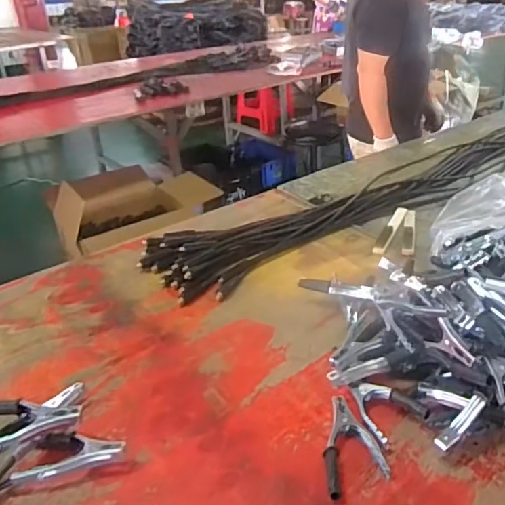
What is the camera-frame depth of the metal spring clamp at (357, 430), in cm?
71.8
